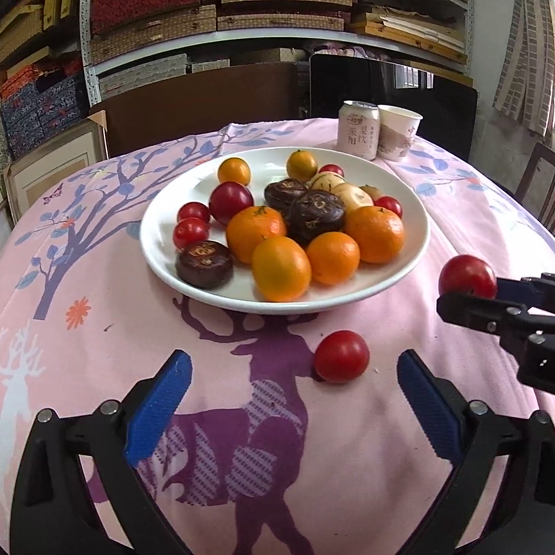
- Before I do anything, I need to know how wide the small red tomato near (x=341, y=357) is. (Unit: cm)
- 3 cm
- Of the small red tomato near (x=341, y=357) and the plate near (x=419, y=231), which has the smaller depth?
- the small red tomato
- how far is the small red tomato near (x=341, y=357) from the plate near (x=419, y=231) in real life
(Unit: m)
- 0.13 m
